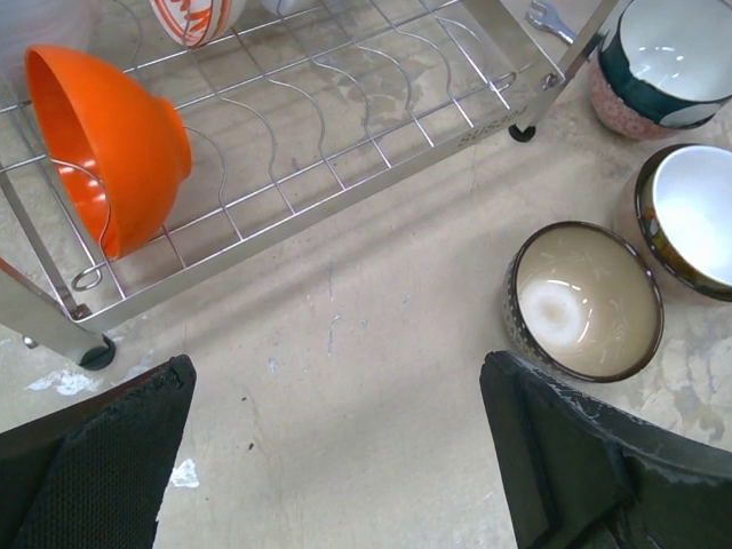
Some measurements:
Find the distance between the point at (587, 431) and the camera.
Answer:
3.5 in
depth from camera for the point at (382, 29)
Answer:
17.6 in
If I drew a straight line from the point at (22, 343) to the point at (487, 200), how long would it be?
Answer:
13.7 in
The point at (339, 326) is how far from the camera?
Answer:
13.8 in
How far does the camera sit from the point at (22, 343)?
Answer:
12.1 in
